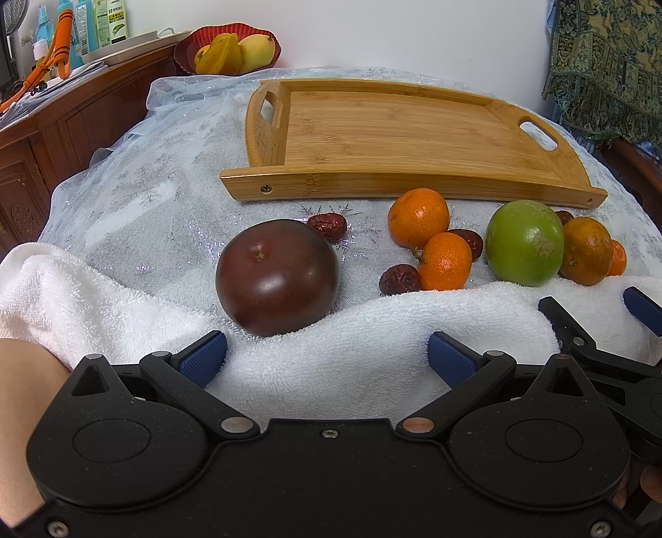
What's the range from the camera to the point at (520,69), in cm? Just the number. Answer: 58.9
Find the distance between the point at (336,101) and the camera. [cm] Just the number. Answer: 35.4
Need depth of the point at (313,331) from the camera. [cm] Just the number. Answer: 13.7
